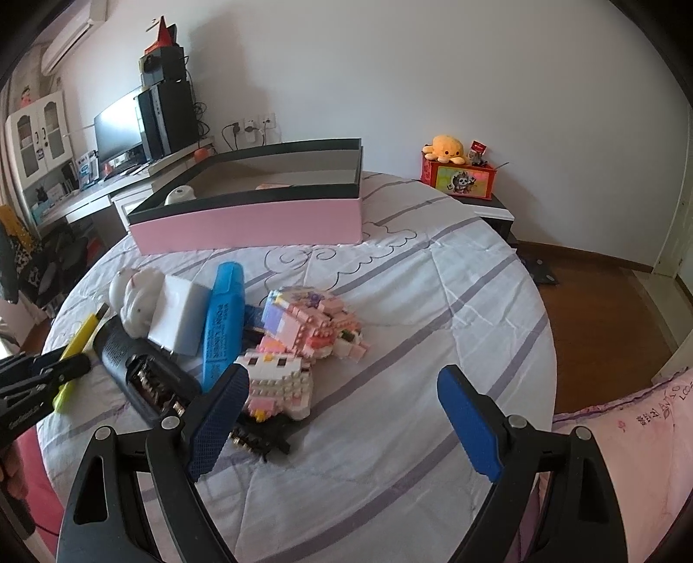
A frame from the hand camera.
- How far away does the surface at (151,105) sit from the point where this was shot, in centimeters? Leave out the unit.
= 70.7
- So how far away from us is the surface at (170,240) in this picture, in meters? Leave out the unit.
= 0.251
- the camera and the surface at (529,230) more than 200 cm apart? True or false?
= false
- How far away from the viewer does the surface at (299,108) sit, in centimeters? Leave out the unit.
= 103.0
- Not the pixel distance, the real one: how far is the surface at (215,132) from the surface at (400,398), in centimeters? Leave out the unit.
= 151.1
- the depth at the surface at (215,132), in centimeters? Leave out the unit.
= 110.4
